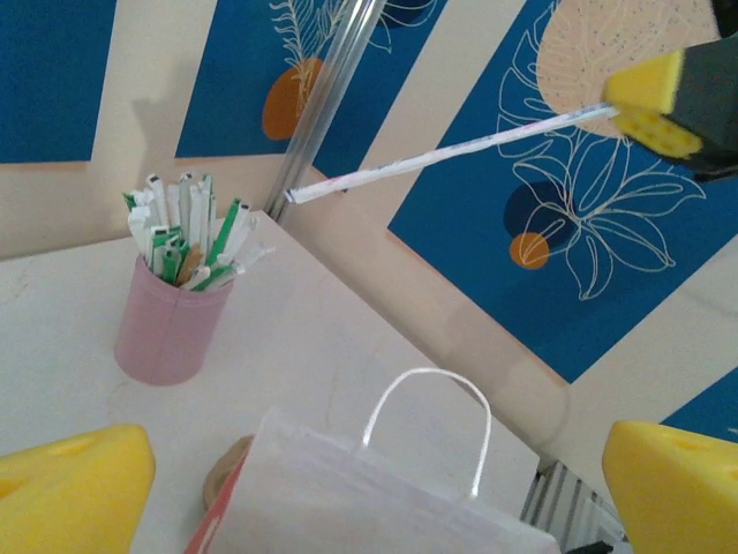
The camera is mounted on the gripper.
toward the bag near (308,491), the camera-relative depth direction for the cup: closer
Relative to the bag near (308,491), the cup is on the left in the image.
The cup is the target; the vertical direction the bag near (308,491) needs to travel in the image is up.
